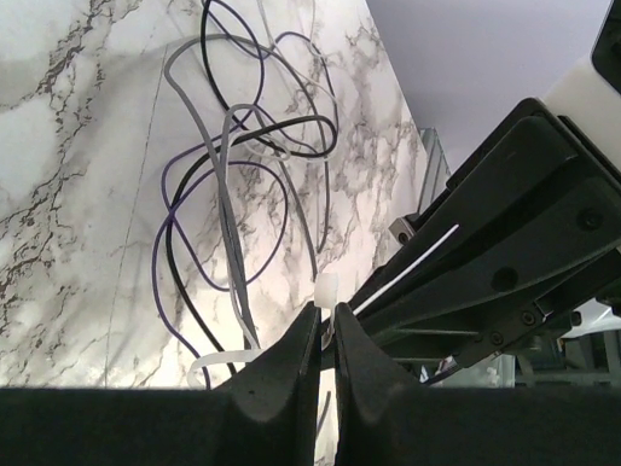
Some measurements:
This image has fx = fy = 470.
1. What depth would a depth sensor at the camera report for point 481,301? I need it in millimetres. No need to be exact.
163 millimeters
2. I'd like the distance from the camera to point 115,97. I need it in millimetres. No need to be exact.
223 millimeters
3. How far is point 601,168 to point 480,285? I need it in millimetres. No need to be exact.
56 millimeters
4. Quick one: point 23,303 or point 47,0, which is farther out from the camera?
point 47,0
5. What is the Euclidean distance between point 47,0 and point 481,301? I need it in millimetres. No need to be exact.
211 millimeters
